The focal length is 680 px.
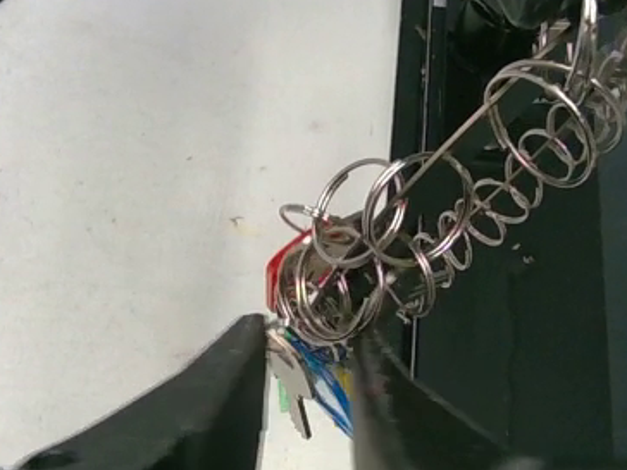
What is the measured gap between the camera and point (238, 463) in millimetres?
114

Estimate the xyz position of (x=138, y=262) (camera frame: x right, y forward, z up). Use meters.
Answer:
(-0.120, 0.469, -0.019)

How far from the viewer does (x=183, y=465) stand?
75 millimetres

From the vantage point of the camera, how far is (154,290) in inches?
18.17

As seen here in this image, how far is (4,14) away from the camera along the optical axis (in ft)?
1.803

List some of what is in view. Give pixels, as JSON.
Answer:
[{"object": "keys", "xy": [304, 388]}, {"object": "keyring", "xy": [526, 160]}]

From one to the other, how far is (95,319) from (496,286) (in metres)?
0.276

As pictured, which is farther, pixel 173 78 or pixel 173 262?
pixel 173 78

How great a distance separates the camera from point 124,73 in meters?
0.532

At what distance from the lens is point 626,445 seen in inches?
17.15

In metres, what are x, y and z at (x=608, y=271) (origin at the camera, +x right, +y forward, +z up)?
(0.215, 0.486, -0.026)

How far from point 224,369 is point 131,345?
13.99 inches

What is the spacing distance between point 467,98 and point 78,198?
302mm

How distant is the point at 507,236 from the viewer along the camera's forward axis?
0.490 m

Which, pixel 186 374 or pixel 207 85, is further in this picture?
pixel 207 85

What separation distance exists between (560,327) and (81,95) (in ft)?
1.286

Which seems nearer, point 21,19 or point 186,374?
point 186,374

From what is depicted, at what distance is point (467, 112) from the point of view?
52.5cm
